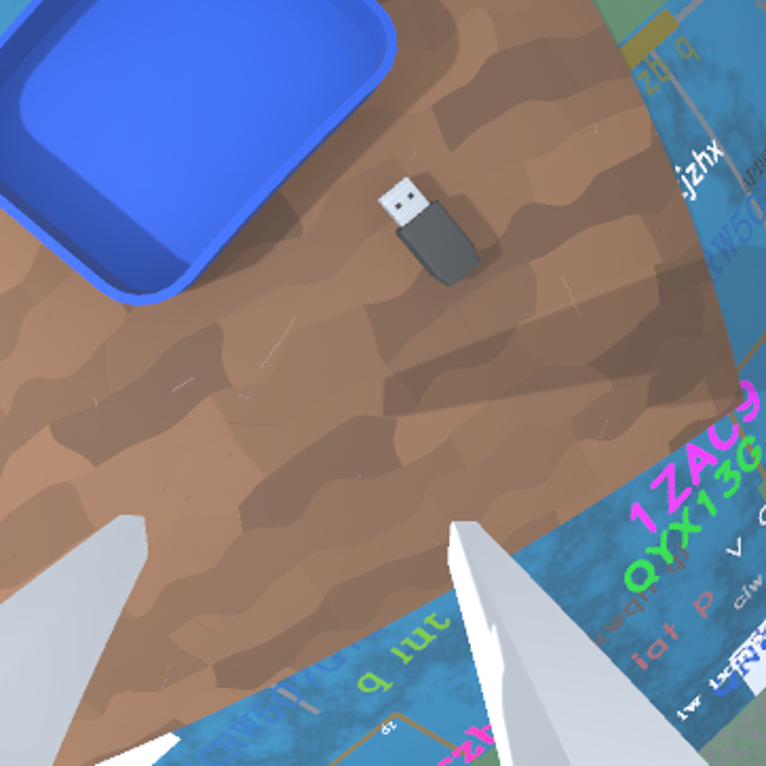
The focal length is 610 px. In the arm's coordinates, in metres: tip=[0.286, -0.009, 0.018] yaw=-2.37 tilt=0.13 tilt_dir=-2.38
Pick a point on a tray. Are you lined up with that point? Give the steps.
Tray: pixel (167, 89)
Going straight down, the gripper lands at: (284, 450)
Error right in the picture ≈ -0.038 m
Error up in the picture ≈ 0.124 m
Picture right, in the arm's axes = (cos(yaw), sin(yaw)) = (cos(-2.37), sin(-2.37)) = (-0.717, -0.697)
Picture up, in the arm's axes = (-sin(yaw), cos(yaw)) = (0.697, -0.717)
Move = error right × picture right + error up × picture up = -0.038 × (-0.717, -0.697) + 0.124 × (0.697, -0.717) = (0.114, -0.062) m
Target = tip + move = (0.286, -0.009) + (0.114, -0.062) = (0.400, -0.071) m
Length of the move = √(0.114² + (-0.062)²) = 0.130 m
Lined up (within 0.02 m)? 0.130 ≥ 0.02, so no
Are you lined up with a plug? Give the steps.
Plug: pixel (429, 233)
Going straight down, the gripper lands at: (284, 450)
Error right in the picture ≈ 0.046 m
Error up in the picture ≈ 0.075 m
Picture right, in the arm's axes = (cos(yaw), sin(yaw)) = (cos(-2.37), sin(-2.37)) = (-0.717, -0.697)
Picture up, in the arm's axes = (-sin(yaw), cos(yaw)) = (0.697, -0.717)
Move = error right × picture right + error up × picture up = 0.046 × (-0.717, -0.697) + 0.075 × (0.697, -0.717) = (0.019, -0.086) m
Target = tip + move = (0.286, -0.009) + (0.019, -0.086) = (0.305, -0.095) m
Length of the move = √(0.019² + (-0.086)²) = 0.088 m
Lined up (within 0.02 m)? 0.088 ≥ 0.02, so no
